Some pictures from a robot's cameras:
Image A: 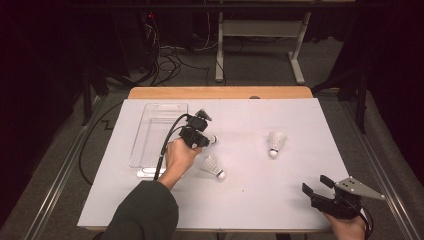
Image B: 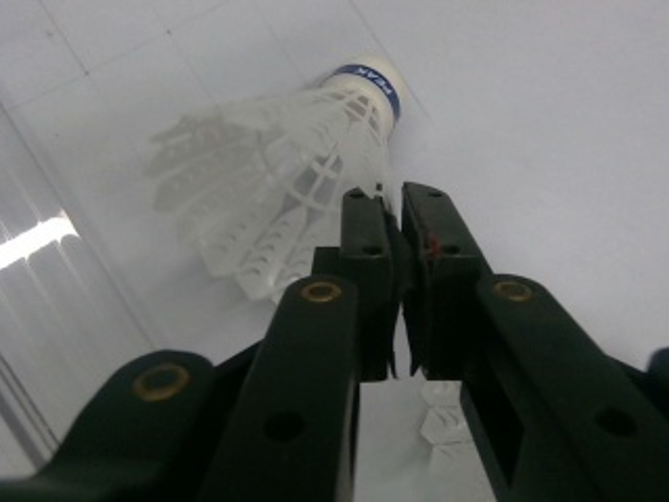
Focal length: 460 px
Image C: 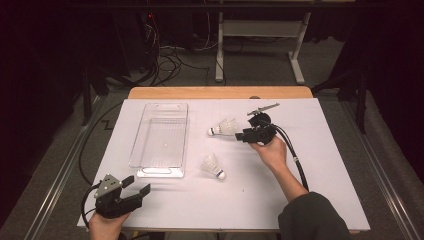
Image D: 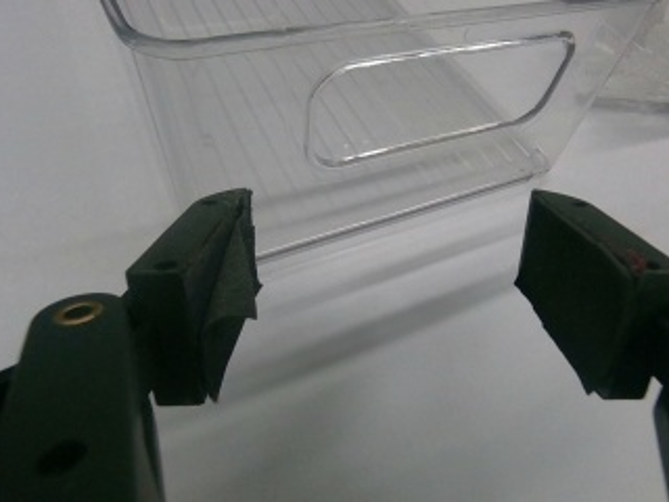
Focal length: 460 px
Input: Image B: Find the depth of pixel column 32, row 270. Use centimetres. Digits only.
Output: 14.9
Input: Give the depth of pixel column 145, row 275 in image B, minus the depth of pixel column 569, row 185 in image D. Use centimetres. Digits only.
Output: -4.2
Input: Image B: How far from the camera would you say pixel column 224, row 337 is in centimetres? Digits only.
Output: 15.1
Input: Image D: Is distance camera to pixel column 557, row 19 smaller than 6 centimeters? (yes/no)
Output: no
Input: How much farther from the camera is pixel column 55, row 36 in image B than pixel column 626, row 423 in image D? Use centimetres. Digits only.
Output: 2.3
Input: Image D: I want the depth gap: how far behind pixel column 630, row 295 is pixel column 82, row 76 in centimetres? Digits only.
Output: 13.3
